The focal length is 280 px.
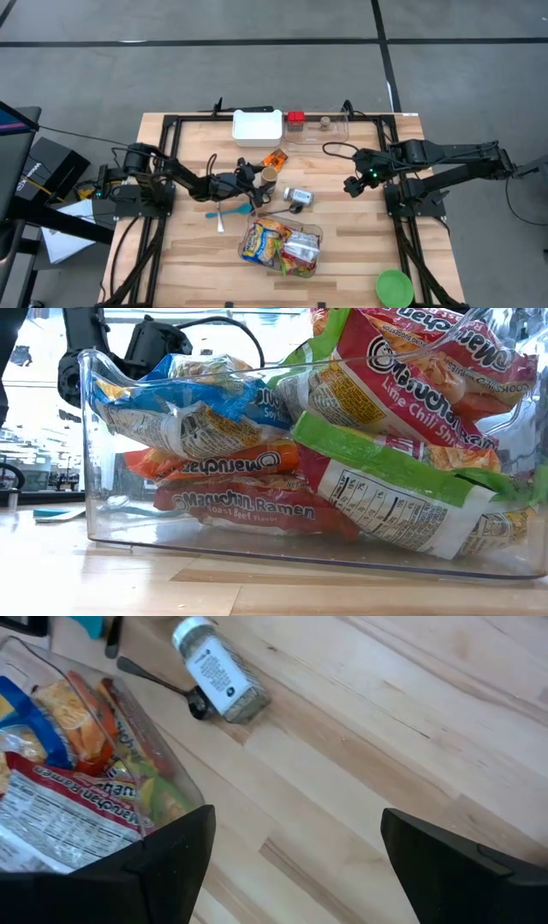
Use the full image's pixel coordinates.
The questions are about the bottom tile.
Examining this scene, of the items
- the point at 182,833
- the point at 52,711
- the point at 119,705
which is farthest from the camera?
the point at 119,705

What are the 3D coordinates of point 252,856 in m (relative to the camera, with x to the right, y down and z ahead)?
(-0.026, 0.096, 0.317)

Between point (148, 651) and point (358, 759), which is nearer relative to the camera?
point (358, 759)

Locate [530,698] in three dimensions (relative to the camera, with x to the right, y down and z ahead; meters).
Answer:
(0.202, -0.058, 0.217)

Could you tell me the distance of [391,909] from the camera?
0.270m

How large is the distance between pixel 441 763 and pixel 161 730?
1.010 feet

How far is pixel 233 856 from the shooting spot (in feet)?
1.069

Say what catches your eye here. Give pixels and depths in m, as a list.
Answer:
- shaker (218, 672): 0.261 m
- tub (168, 778): 0.323 m

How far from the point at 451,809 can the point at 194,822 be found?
0.240m

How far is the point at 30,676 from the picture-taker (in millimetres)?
419

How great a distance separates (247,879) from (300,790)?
0.411 ft

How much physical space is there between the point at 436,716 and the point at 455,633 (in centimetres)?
6.9

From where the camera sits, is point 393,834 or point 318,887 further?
point 318,887

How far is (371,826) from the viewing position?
0.269m

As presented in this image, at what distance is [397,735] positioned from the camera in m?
0.253

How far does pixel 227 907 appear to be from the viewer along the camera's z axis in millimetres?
335

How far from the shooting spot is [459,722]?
0.772 feet

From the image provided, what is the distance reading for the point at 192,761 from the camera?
0.333 meters
